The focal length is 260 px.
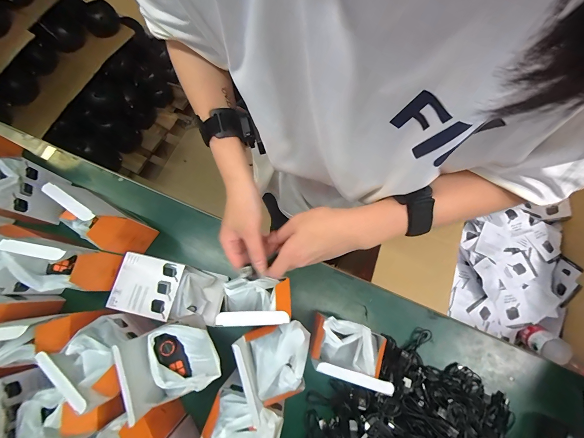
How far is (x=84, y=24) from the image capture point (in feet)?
3.513

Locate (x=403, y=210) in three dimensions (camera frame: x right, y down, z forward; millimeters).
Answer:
(113, -8, 269)

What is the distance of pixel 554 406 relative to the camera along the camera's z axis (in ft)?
1.495

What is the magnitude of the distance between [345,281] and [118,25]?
1395 millimetres

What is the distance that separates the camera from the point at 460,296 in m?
0.656

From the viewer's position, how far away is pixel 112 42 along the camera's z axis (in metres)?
1.089

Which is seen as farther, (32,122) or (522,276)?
(32,122)

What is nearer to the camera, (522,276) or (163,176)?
(522,276)

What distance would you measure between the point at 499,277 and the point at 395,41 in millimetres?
727

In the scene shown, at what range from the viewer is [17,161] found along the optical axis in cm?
46.9

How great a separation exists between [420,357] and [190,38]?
59.3cm

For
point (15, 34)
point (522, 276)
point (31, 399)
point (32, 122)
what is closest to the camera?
point (31, 399)

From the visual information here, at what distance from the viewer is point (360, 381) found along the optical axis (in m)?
0.324

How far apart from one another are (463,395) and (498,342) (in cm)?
13.2

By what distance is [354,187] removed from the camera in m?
0.302

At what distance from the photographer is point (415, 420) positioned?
0.415 m

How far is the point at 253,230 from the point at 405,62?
0.226 m

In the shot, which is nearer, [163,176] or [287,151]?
[287,151]

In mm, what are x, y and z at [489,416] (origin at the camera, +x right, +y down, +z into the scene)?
(339, 338, 453)

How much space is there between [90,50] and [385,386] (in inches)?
58.56

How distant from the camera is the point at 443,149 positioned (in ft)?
0.667

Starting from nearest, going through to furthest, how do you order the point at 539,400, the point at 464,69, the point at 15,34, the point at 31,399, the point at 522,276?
the point at 464,69 < the point at 31,399 < the point at 539,400 < the point at 522,276 < the point at 15,34

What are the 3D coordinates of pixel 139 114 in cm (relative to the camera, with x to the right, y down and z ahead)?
(-69.4, -47.9, 120.5)
